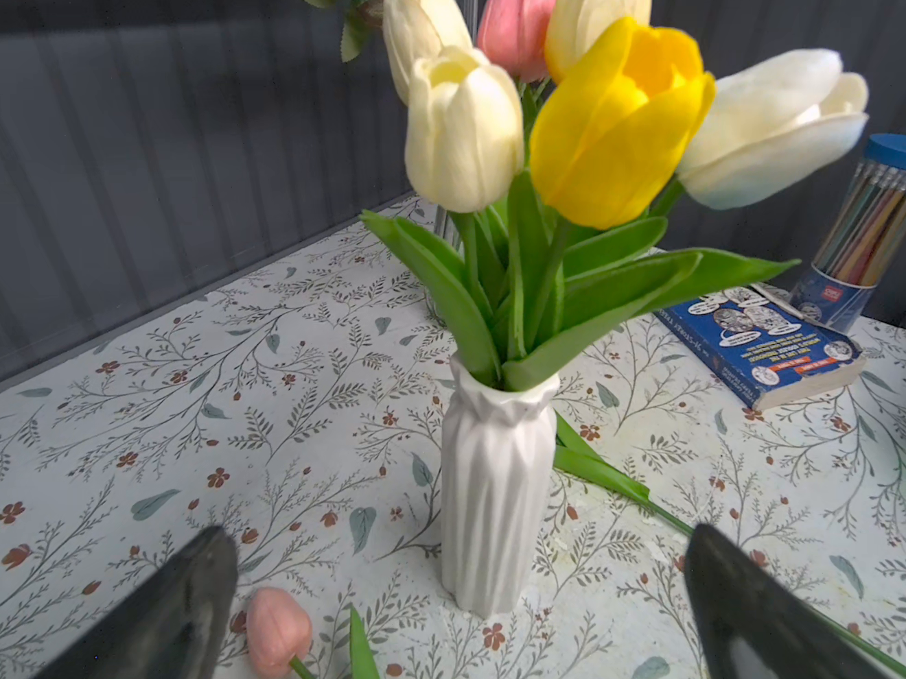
[request] Robot, is the pink tulip located at <279, 627> under 4 inches from your finger tips? Return a boolean.
[reply] False
[request] After going 9 inches forward, am I still short of the white ceramic vase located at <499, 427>? Return a boolean.
[reply] False
[request] tool tip to the yellow tulip located at <627, 107>, in tool frame
[reply] Right 1.4 inches, up 3.0 inches and forward 1.4 inches
[request] Is the gripper lined up with the white ceramic vase to within 1.1 inches? Return a boolean.
[reply] False
